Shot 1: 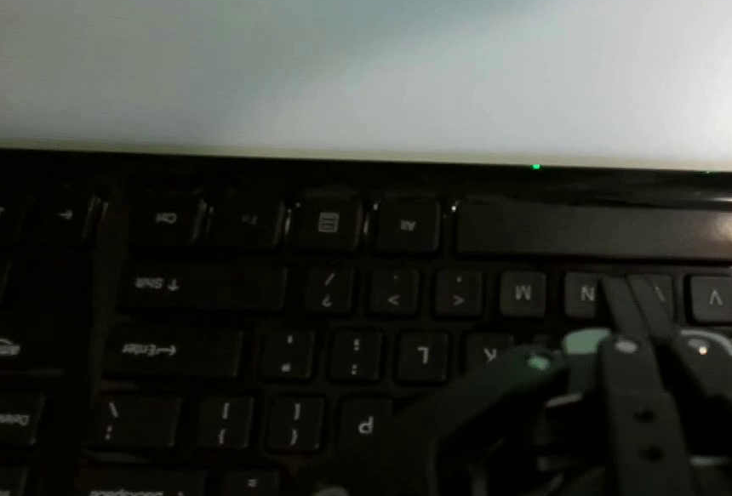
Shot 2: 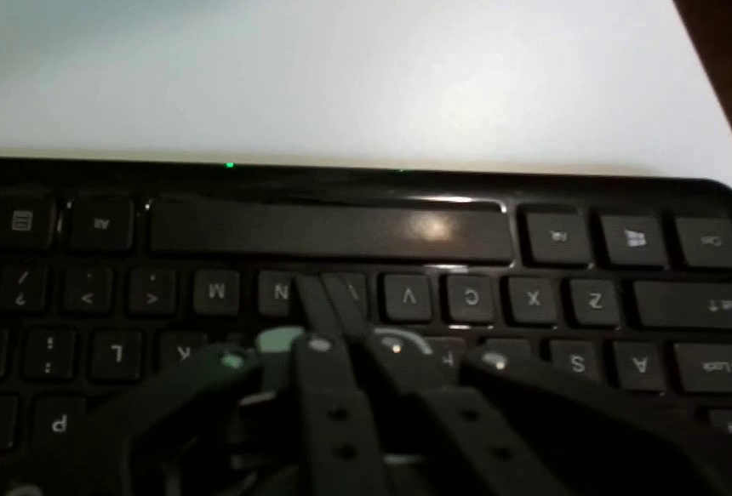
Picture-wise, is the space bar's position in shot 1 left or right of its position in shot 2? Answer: Right.
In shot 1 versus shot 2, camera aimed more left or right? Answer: Left.
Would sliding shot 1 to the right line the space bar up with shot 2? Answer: No.
